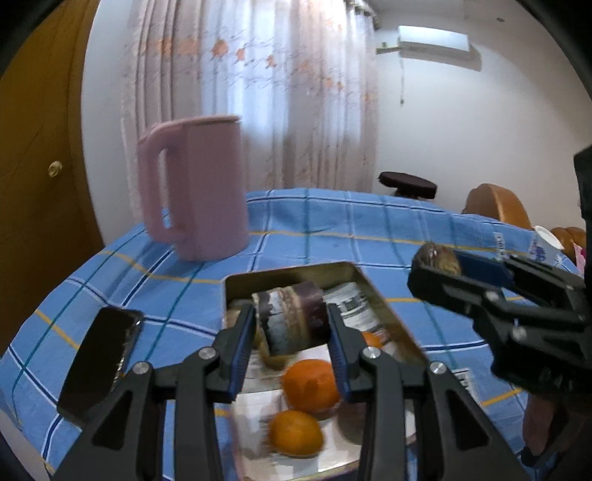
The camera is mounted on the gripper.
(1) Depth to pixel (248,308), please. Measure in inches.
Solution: 4.3 in
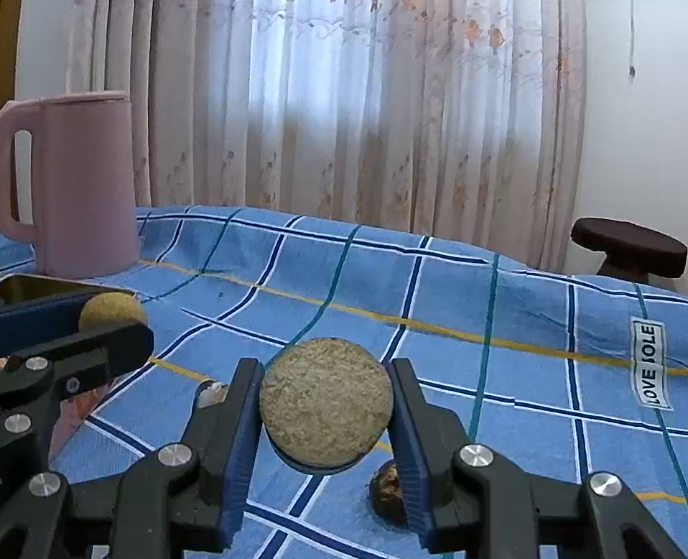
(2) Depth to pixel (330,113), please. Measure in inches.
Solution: 50.0 in
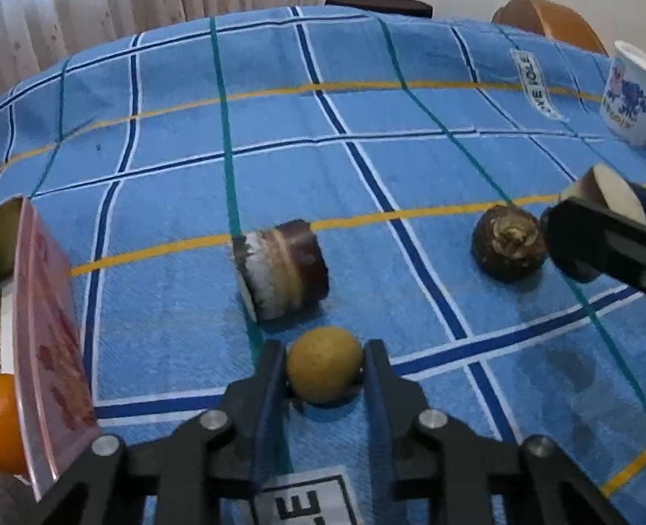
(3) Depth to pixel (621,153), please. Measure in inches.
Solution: 9.9 in
